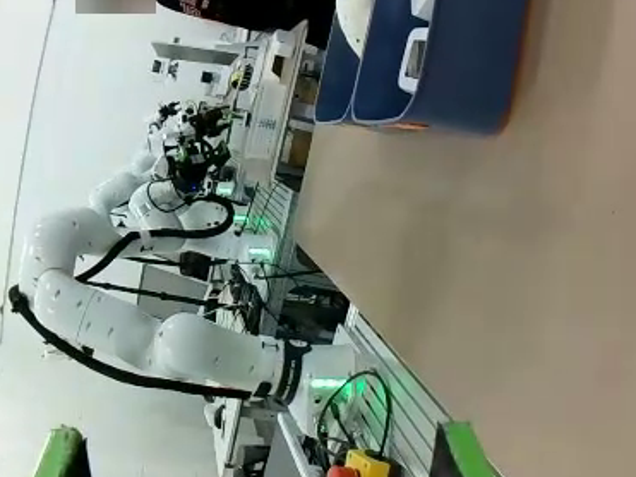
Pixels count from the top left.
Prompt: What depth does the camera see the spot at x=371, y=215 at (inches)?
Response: approximately 34.4 in

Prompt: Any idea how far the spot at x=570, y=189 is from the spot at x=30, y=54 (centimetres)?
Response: approximately 441.0 cm

